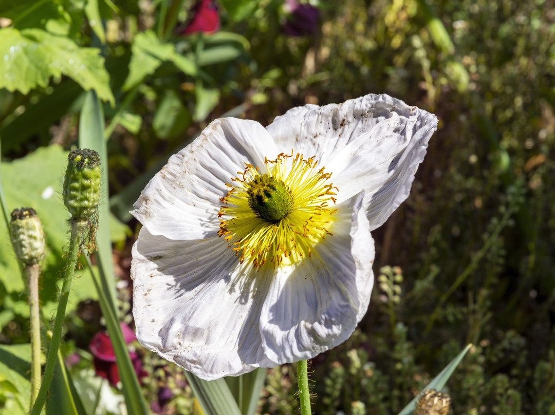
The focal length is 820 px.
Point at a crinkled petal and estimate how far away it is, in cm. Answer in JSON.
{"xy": [321, 291], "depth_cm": 21.0}
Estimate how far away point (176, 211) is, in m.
0.226
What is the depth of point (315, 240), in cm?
22.4
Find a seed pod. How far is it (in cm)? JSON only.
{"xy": [82, 184], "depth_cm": 18.2}
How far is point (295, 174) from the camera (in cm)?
23.5
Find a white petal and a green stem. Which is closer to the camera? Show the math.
White petal: pixel (363, 146), depth ≈ 22.9 cm
Green stem: pixel (34, 327), depth ≈ 20.0 cm
Compare the depths: 20.0 < 22.9
Answer: green stem
